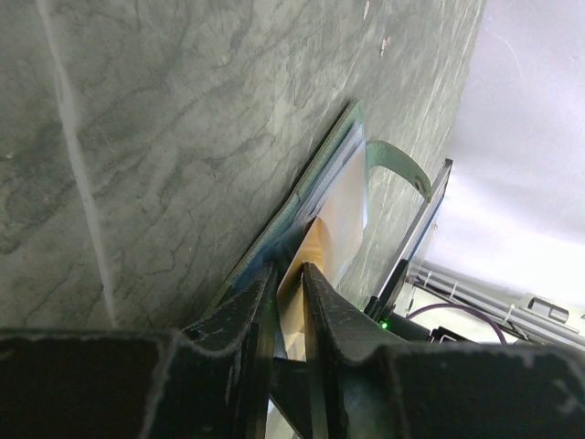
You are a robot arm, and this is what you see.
Please report the distance between the lens and the tan-brown credit card @ column 315, row 241. roughly 6.8 inches
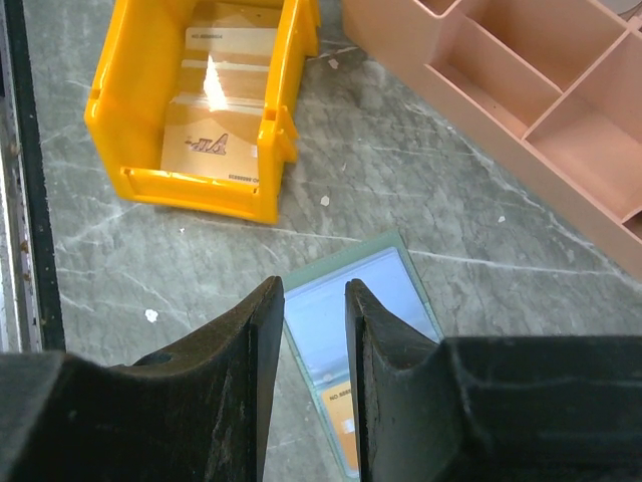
Please report the distance between the lens and the card holder @ column 391, row 291. roughly 11.2 inches
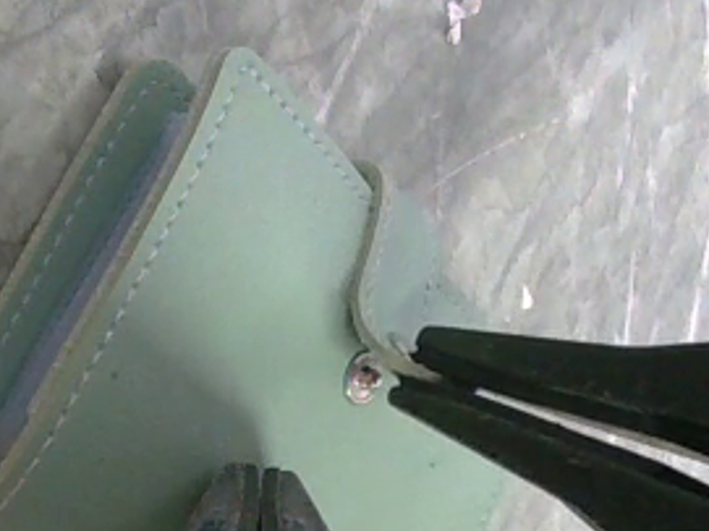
Please report the distance between the lens and the small stud @ column 359, row 380. roughly 6.5 inches
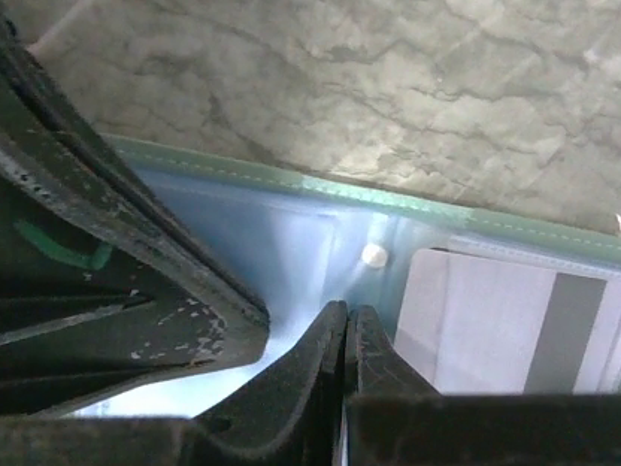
Please report the distance between the lens and the little round stud @ column 372, row 254. roughly 5.8 inches
